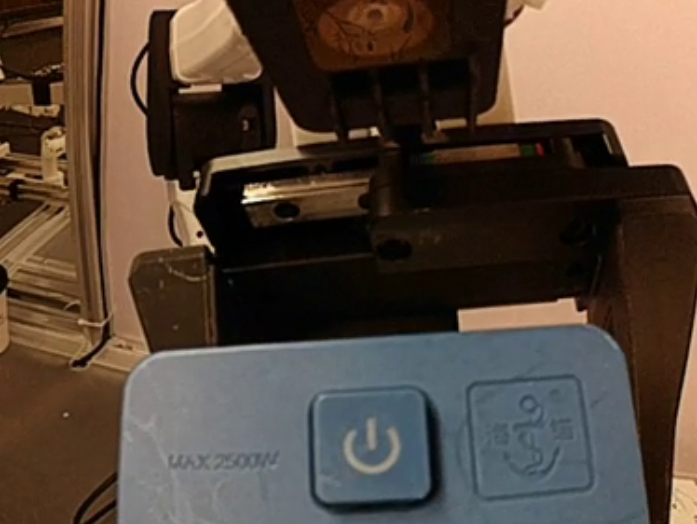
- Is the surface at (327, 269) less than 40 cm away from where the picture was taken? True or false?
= True.
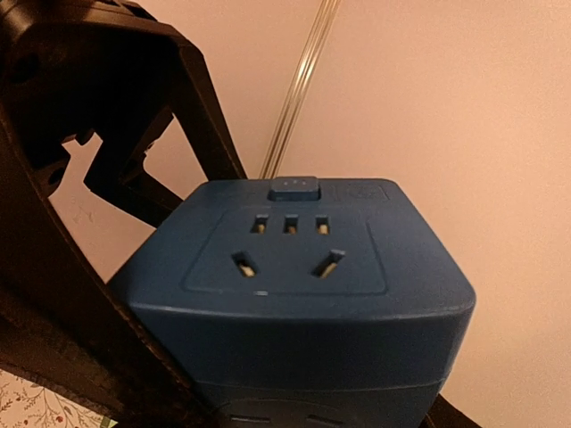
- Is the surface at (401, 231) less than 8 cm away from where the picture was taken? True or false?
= True.
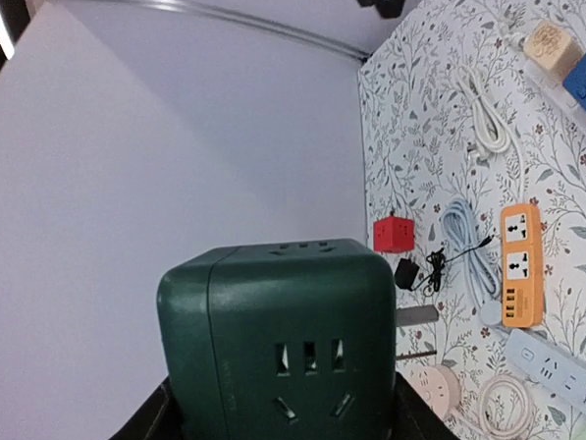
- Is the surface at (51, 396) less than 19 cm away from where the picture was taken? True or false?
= False.
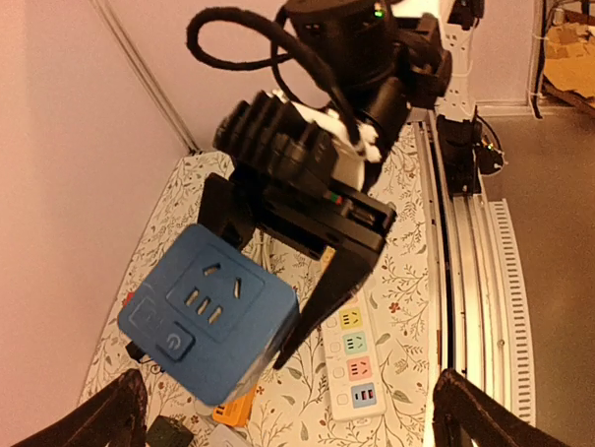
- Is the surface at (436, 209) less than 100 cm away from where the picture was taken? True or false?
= True.
